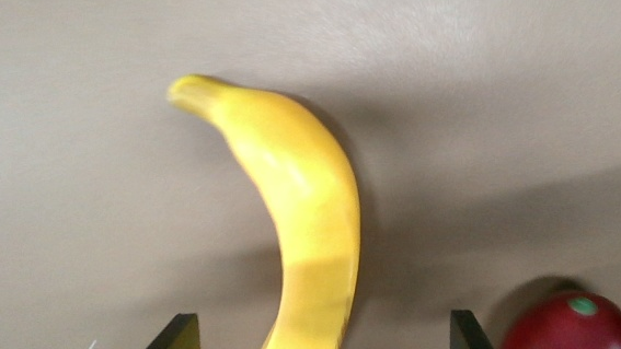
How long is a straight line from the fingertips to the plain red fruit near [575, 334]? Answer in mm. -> 101 mm
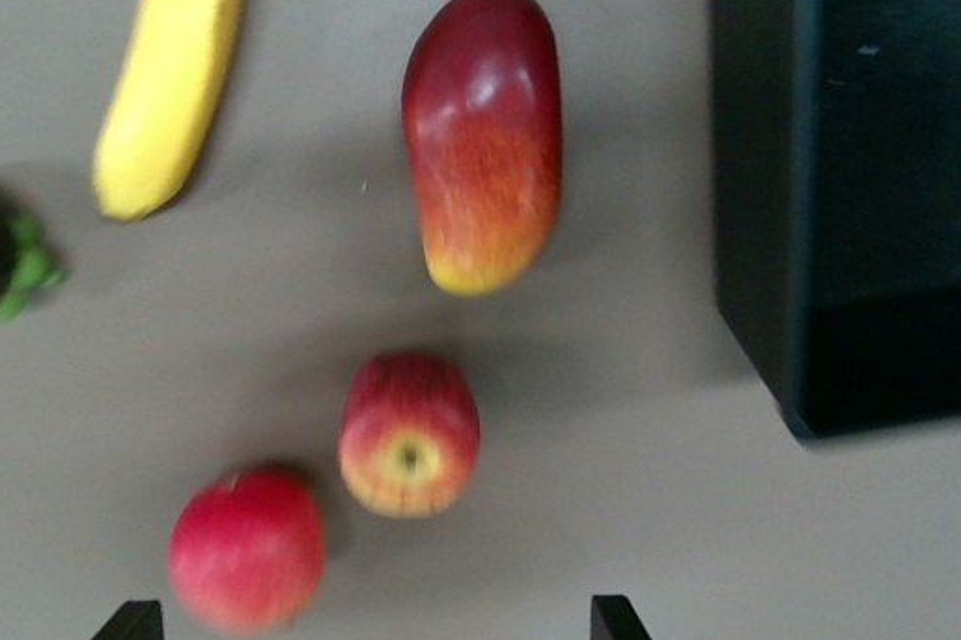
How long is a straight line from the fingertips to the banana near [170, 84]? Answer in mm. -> 215 mm
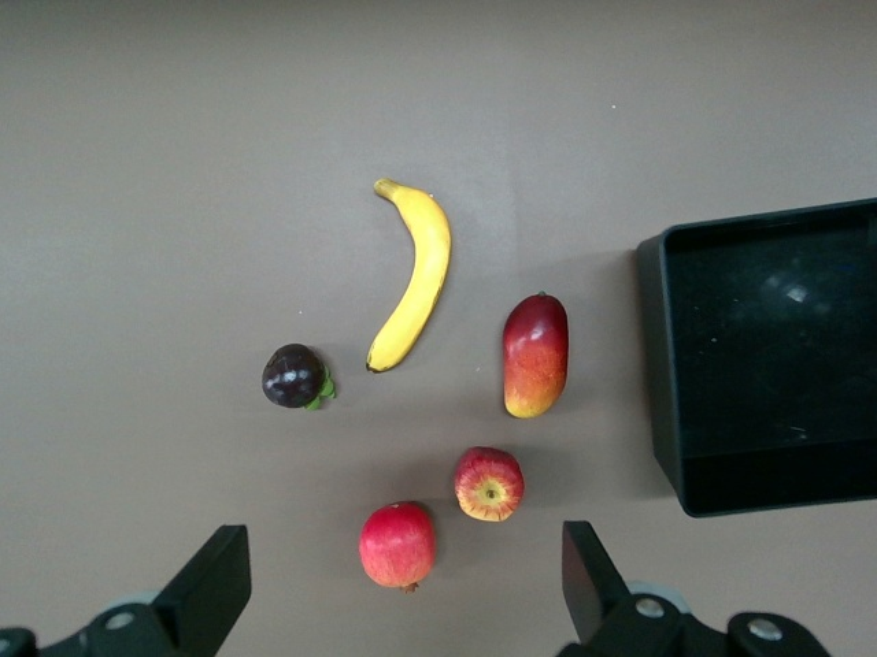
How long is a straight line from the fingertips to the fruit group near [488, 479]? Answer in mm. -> 348 mm
